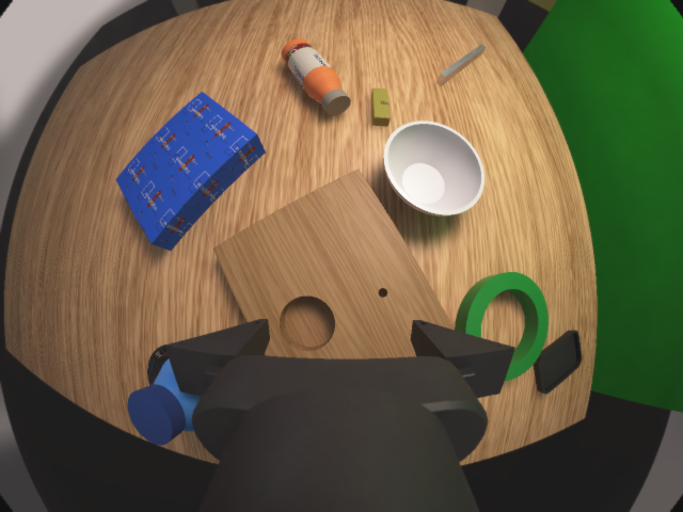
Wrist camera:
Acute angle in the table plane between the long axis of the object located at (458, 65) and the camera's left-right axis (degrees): 48
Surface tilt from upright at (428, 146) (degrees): 33
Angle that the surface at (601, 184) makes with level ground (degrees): 90
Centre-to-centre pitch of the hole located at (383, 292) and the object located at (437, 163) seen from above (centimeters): 12
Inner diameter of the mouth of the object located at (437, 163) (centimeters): 9
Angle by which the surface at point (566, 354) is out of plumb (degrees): 90
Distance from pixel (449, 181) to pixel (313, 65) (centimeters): 20
